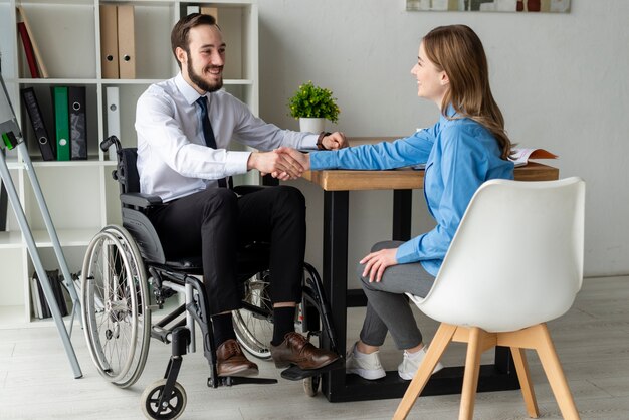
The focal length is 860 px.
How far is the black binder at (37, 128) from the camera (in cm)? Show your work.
Opposite edges: (25, 87), (50, 160)
Physical size ≈ 29.9 cm
Size in the image = sqrt((50 - 25)^2 + (160 - 87)^2) = 77 px
Distance = focal length * physical size / size in the image = 860 * 29.9 / 77 = 333.9 cm
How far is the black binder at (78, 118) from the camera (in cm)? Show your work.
Opposite edges: (77, 86), (79, 160)
Physical size ≈ 28.9 cm
Size in the image = sqrt((79 - 77)^2 + (160 - 86)^2) = 74 px
Distance = focal length * physical size / size in the image = 860 * 28.9 / 74 = 335.9 cm
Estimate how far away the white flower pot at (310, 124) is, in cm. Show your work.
Opposite edges: (299, 124), (325, 126)
Physical size ≈ 10.4 cm
Size in the image = sqrt((325 - 299)^2 + (126 - 124)^2) = 26 px
Distance = focal length * physical size / size in the image = 860 * 10.4 / 26 = 344.0 cm
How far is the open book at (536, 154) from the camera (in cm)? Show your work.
Opposite edges: (509, 157), (557, 157)
Physical size ≈ 14.4 cm
Size in the image = 557 - 509 = 48 px
Distance = focal length * physical size / size in the image = 860 * 14.4 / 48 = 258.0 cm
